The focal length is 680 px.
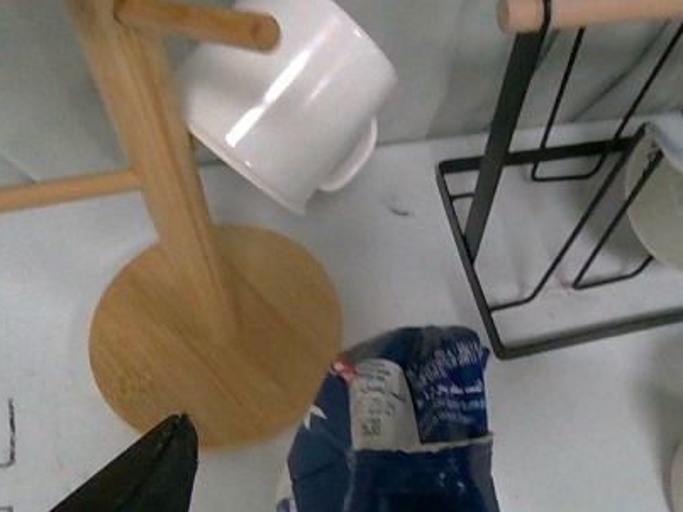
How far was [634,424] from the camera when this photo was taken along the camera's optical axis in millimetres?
336

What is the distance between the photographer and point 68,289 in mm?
374

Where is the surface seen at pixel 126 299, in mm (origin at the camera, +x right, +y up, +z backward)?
(-110, -22, -356)

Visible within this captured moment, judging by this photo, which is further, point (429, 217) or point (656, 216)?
point (429, 217)

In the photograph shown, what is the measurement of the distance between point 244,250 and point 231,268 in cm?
1.3

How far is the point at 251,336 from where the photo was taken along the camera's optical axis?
0.34 meters

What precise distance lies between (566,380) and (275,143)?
20.8 centimetres

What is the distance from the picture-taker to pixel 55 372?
34.9cm

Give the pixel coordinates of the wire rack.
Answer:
[534, 321]

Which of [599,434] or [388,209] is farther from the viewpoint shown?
[388,209]

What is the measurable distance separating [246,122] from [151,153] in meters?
0.03

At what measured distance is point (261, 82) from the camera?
235 millimetres

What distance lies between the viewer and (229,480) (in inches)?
12.62

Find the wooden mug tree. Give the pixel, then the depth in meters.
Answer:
[202,321], 0.325 meters

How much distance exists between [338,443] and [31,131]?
241 mm

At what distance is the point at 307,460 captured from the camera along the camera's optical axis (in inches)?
8.19

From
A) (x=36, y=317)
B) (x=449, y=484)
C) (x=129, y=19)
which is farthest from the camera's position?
(x=36, y=317)

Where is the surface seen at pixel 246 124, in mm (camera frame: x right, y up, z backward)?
(-32, 44, -235)

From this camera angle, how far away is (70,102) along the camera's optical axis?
1.081ft
